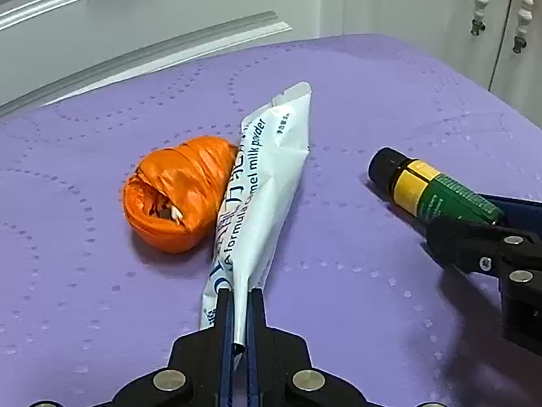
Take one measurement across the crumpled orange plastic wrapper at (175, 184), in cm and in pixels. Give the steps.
Actual size ~ 4.8 cm
Opposite edges: (156, 249), (189, 139)
Size in the image = sqrt((189 - 156)**2 + (249 - 139)**2) = 115 px
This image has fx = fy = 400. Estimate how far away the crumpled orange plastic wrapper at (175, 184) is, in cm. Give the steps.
Distance = focal length * actual size / size in the image = 400 * 4.8 / 115 = 16.7 cm
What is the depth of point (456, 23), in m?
0.54
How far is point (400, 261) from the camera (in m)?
0.16
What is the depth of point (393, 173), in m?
0.17
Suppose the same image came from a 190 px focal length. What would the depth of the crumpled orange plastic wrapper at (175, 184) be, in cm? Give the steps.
Distance = focal length * actual size / size in the image = 190 * 4.8 / 115 = 7.9 cm
